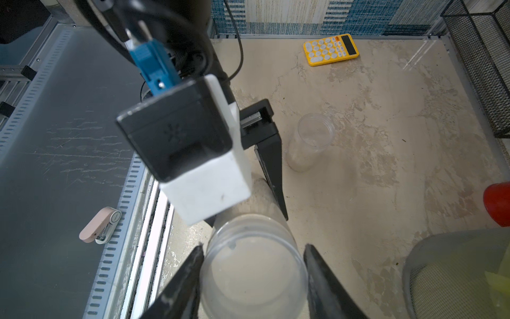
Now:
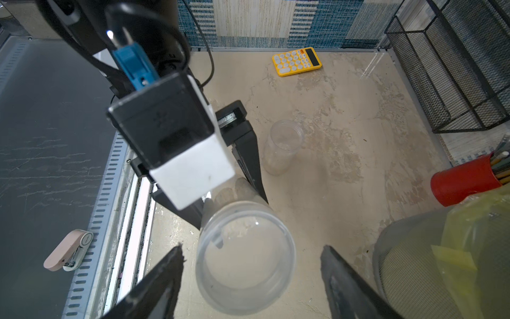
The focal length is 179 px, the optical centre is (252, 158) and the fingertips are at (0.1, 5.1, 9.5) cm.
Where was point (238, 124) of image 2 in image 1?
[263, 124]
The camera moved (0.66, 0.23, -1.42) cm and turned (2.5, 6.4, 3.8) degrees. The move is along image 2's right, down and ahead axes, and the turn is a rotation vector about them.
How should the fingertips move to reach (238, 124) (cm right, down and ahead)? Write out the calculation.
In image 1: (263, 124)
Lens distortion: small
Without the rotation = (263, 124) rotated by (-2.5, -6.4, -3.8) degrees = (241, 132)
Parallax in y = 132 - 124 = 8 px, too small to triangulate
Depth by eye ≈ 15.1 cm
Right of the camera ≈ -1.1 cm
Down from the camera ≈ -2.7 cm
Offset = (right, down, depth) - fingertips = (-1.1, -2.7, 15.1) - (0.1, 5.1, 9.5) = (-1.2, -7.8, 5.6) cm
Between the fingers? no
